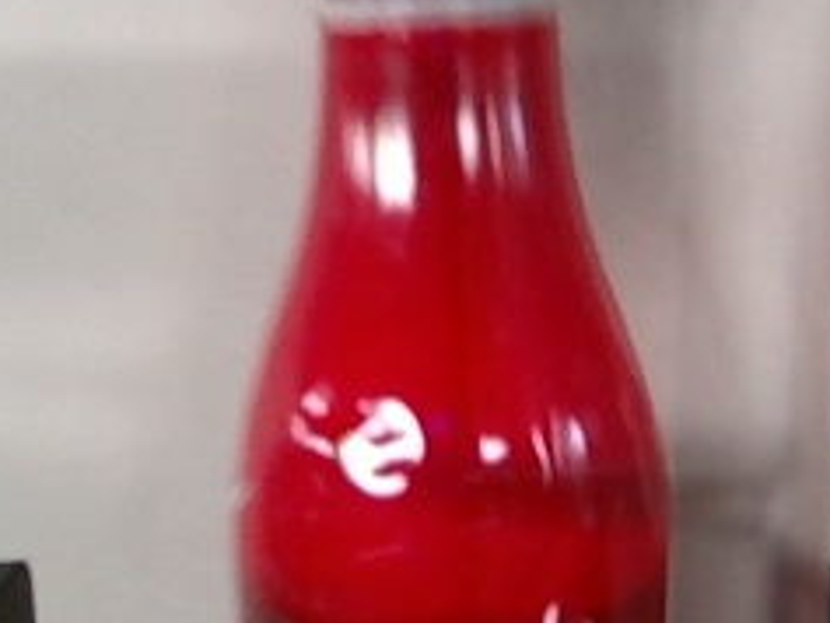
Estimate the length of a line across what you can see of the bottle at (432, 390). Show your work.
True size ≈ 4.9 cm
Edge pixels: (257, 390), (646, 390)
Apparent size = 646 - 257 = 389 px
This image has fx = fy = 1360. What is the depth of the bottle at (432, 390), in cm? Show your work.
Distance from the camera = focal length · true size / apparent size = 1360 · 4.9 / 389 = 17.1 cm
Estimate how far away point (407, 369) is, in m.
0.16
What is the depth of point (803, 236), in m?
0.19
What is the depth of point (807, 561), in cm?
19.8
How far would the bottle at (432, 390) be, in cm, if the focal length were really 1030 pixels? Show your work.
Distance from the camera = focal length · true size / apparent size = 1030 · 4.9 / 389 = 13.0 cm
